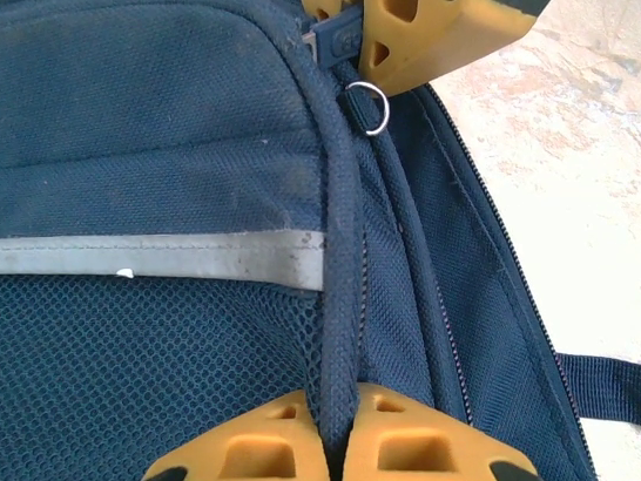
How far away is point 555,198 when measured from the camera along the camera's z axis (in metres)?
0.20

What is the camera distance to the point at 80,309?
0.405 feet

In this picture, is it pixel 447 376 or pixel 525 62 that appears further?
pixel 525 62

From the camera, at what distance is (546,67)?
224 mm

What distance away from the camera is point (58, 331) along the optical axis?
4.78 inches

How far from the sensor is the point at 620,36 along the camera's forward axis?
22.9 cm

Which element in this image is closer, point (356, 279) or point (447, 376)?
point (356, 279)

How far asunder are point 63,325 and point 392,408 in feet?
0.30

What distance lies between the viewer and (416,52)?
8.5 centimetres

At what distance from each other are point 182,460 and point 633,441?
17.9 centimetres

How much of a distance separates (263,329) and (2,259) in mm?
81

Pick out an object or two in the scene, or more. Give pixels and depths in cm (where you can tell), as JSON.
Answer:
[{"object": "loose strap", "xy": [640, 390], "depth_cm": 17.0}, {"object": "small metal ring", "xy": [369, 109]}]

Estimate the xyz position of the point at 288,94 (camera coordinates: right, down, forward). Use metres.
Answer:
(-0.007, -0.030, 0.095)

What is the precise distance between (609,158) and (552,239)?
5.1 centimetres

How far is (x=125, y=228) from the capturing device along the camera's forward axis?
0.378ft

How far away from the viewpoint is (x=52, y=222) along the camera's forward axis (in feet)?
0.41

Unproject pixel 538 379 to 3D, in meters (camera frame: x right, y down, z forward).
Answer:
(0.063, 0.040, 0.130)

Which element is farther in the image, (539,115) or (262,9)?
(539,115)
